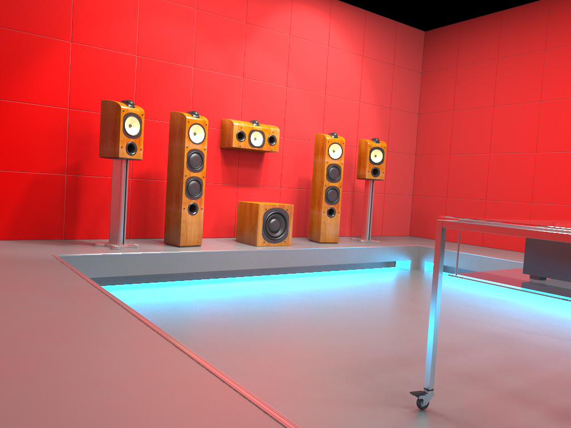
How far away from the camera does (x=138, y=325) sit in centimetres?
171

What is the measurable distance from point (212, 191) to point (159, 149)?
0.62 meters

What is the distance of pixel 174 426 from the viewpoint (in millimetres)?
1020

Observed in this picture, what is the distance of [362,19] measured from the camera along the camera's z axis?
5401 millimetres

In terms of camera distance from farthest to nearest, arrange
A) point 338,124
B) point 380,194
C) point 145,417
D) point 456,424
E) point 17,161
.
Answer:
point 380,194 > point 338,124 > point 17,161 > point 456,424 > point 145,417

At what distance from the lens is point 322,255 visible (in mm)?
4293

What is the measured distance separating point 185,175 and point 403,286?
198 cm

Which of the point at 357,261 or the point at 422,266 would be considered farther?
the point at 422,266

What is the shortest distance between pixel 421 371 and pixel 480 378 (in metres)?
0.24

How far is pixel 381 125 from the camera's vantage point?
570 centimetres

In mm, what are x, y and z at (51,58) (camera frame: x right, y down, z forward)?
(-1728, -1152, 3654)

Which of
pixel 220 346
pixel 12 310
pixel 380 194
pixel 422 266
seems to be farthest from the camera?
pixel 380 194

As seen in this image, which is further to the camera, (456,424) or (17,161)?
(17,161)

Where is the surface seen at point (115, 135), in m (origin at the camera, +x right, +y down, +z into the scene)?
(-1.19, -0.55, 3.44)

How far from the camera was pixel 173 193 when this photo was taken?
3.83 meters

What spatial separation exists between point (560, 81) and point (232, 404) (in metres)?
4.80

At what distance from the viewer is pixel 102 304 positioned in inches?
77.1

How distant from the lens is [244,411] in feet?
3.63

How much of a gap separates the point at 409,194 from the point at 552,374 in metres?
4.02

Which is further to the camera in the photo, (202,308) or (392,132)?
(392,132)

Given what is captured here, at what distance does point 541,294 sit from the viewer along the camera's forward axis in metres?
1.50

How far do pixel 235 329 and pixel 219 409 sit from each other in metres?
1.48

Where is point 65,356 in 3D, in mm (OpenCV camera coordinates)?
(-610, 395, 1372)
